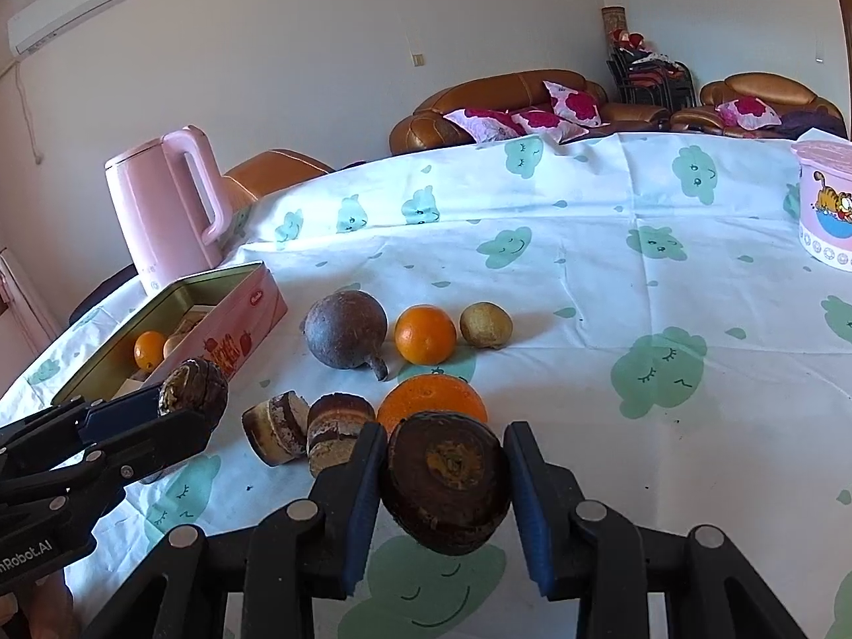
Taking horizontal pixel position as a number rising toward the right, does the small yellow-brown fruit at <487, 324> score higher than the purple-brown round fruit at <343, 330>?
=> Yes.
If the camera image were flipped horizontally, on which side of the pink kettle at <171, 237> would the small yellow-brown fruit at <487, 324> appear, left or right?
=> Left.
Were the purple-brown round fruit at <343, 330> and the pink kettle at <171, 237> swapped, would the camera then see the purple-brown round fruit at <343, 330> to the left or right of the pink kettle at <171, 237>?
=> Left.
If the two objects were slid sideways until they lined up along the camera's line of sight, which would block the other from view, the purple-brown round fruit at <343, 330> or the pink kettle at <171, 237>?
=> The purple-brown round fruit.
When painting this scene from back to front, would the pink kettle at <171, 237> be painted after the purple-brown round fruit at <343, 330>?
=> No.
